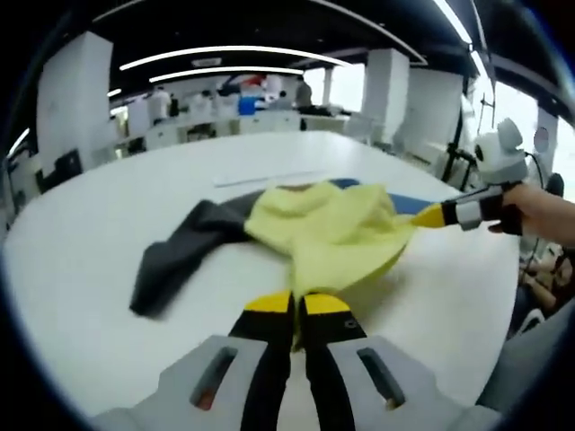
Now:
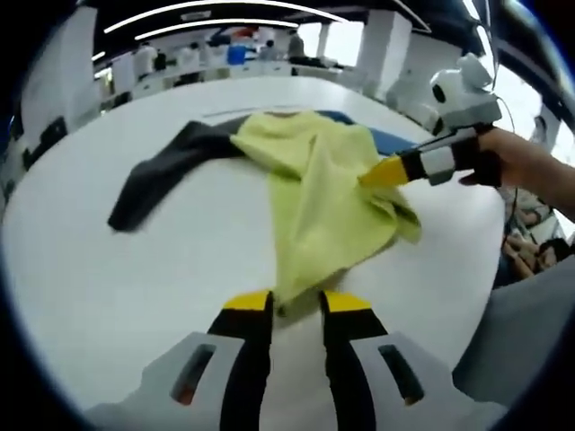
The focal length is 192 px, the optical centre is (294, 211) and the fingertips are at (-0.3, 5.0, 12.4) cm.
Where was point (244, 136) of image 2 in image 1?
[258, 218]
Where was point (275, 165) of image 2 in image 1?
[290, 252]
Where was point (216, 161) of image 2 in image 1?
[230, 246]
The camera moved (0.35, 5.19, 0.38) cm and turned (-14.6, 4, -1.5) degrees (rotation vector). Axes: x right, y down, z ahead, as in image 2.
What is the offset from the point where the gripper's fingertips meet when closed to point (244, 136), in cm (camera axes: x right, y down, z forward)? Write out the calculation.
Same point in image 1: (258, 218)
Lens distortion: too large to triangulate
Depth ≈ 28.0 cm
Right of the camera ≈ -7.9 cm
Down from the camera ≈ -12.0 cm
From the fingertips = (right, down, depth) - fingertips = (-7.9, -12.0, 28.0) - (-0.3, 5.0, 12.4) = (-7.6, -17.0, 15.6) cm
Between the fingers? no
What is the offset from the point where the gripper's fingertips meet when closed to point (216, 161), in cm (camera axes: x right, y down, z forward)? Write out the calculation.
Same point in image 1: (230, 246)
Lens distortion: too large to triangulate
Depth ≈ 23.8 cm
Right of the camera ≈ -10.7 cm
Down from the camera ≈ -6.8 cm
From the fingertips = (right, down, depth) - fingertips = (-10.7, -6.8, 23.8) - (-0.3, 5.0, 12.4) = (-10.4, -11.8, 11.4) cm
Between the fingers? no
